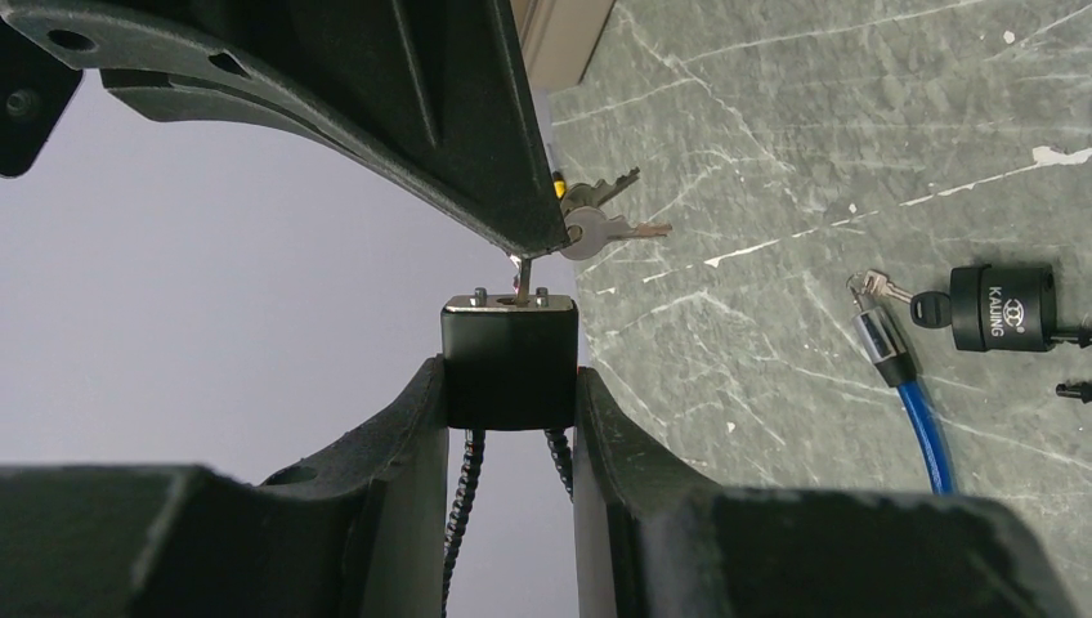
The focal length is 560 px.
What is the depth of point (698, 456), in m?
0.647
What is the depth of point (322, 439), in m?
0.676
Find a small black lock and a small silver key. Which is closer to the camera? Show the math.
Small black lock: pixel (998, 303), depth ~ 34.7 cm
Small silver key: pixel (877, 283), depth ~ 43.8 cm
Compare the depths: 34.7 < 43.8
Closer: small black lock
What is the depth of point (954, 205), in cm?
38.7
